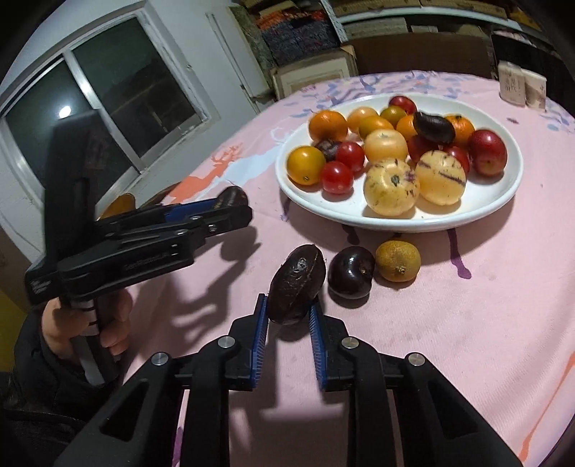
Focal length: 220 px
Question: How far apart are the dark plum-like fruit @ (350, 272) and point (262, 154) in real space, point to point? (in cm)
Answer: 25

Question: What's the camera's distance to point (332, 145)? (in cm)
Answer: 21

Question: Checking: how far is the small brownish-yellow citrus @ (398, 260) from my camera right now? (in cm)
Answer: 11

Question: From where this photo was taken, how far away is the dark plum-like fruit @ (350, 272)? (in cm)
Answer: 12

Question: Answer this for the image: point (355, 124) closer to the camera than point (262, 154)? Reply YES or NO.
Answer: YES.

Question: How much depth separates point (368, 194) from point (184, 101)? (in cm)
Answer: 95

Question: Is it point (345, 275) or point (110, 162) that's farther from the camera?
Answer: point (110, 162)

